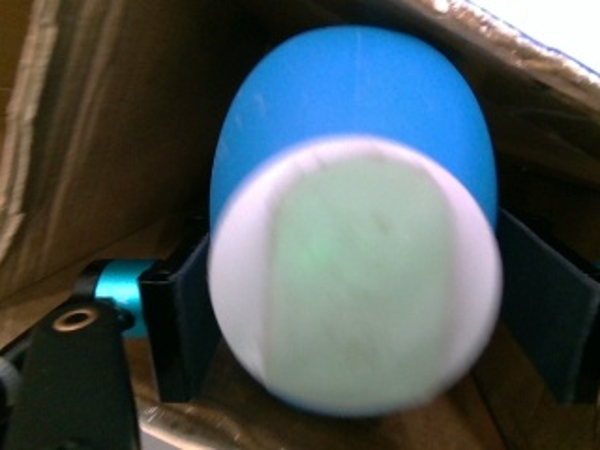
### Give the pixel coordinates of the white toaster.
This image doesn't seem to have a white toaster in it.

